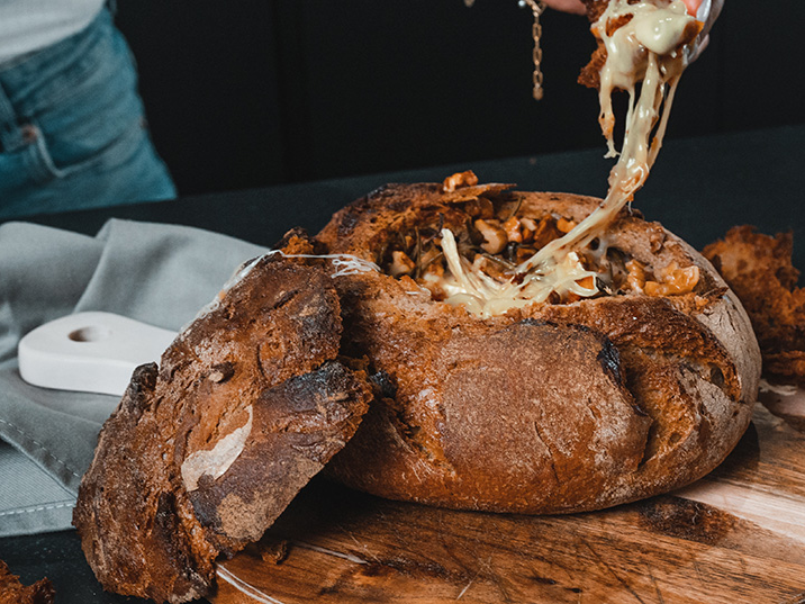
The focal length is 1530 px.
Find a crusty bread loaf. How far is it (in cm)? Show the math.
Position in the image: (423, 385)
Edges: (86, 475), (743, 312)
Size in the image = √((743 - 86)² + (475 - 312)²) = 677 px
Actual size ≈ 33.2 cm
Distance = focal length × actual size / size in the image = 1530 × 33.2 / 677 = 75.0 cm
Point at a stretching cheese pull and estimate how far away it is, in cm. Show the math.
Position in the image: (644, 132)
Edges: (498, 314), (683, 3)
Size in the image = √((683 - 498)² + (314 - 3)²) = 362 px
Actual size ≈ 18.9 cm
Distance = focal length × actual size / size in the image = 1530 × 18.9 / 362 = 79.9 cm
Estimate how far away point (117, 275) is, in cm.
98.6
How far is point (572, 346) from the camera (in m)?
0.743
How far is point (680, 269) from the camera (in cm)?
81.6
